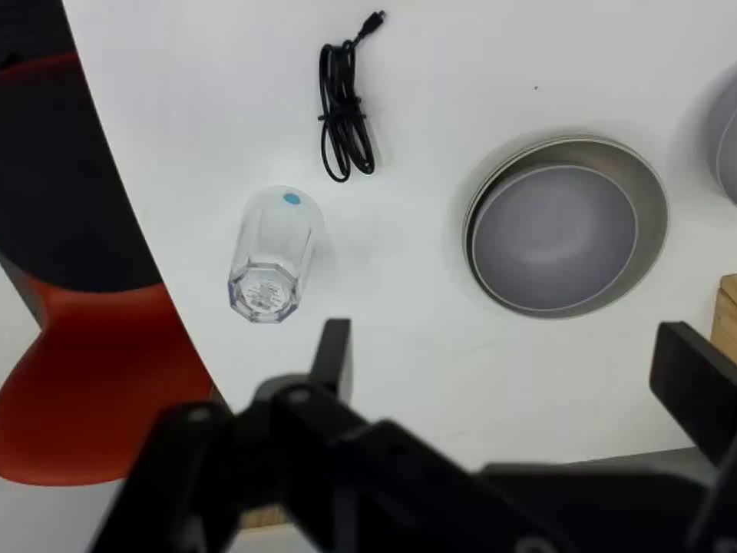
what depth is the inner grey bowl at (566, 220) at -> Looks like 0.654 m.
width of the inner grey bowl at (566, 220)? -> Something like 0.211 m.
